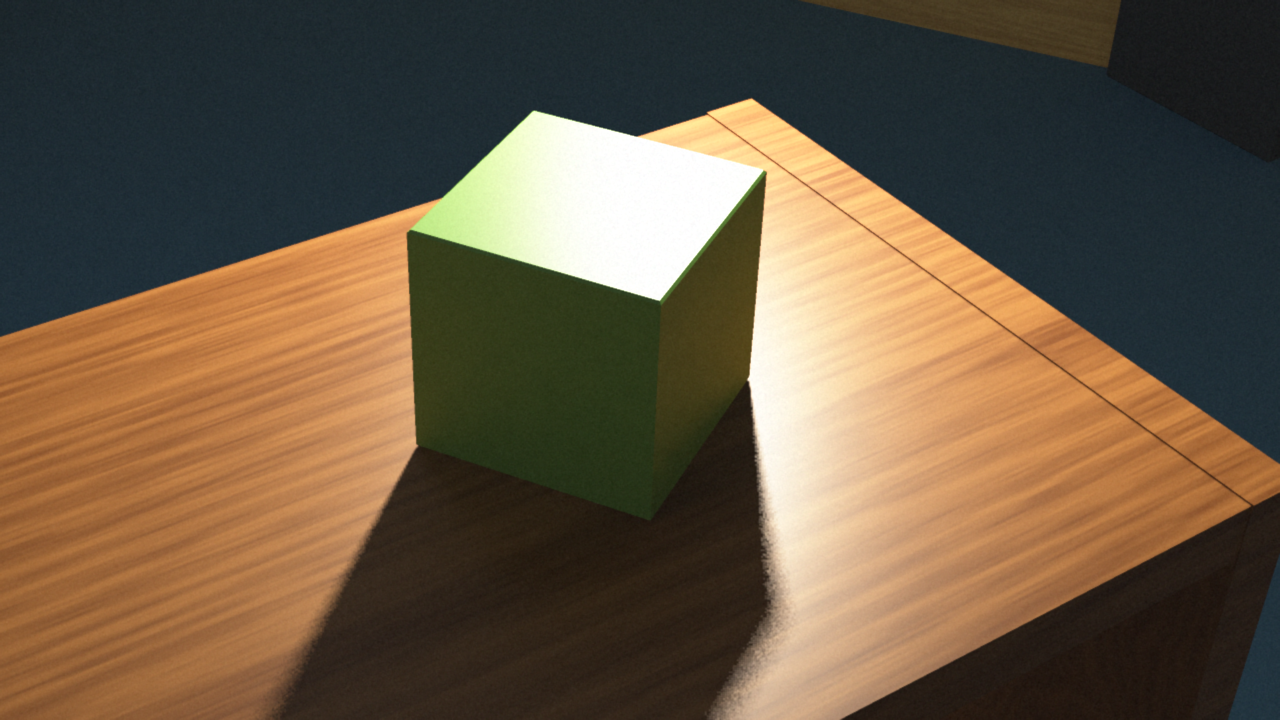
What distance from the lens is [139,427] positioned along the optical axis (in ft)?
1.400

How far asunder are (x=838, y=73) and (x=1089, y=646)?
250.6 centimetres

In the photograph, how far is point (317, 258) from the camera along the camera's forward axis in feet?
1.585

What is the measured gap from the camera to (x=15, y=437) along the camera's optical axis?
42.2 cm

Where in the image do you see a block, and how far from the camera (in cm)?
(585, 309), 38.2 cm

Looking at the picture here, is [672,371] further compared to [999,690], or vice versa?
[999,690]

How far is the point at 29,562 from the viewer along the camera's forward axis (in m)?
0.391

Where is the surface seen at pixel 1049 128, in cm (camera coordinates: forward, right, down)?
(281.2, 60.0, -33.9)

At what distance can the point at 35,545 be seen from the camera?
0.395 metres

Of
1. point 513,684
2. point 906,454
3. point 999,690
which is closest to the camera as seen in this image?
point 513,684

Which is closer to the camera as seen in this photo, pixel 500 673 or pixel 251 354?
pixel 500 673

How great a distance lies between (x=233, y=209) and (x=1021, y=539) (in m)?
2.254

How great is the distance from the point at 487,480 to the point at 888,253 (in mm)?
135

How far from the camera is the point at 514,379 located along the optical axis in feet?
1.314

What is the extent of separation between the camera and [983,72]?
9.664 feet

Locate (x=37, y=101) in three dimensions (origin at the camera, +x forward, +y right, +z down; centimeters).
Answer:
(277.5, -87.1, -37.4)

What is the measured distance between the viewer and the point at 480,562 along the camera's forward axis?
1.296ft

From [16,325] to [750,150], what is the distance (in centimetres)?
196.5
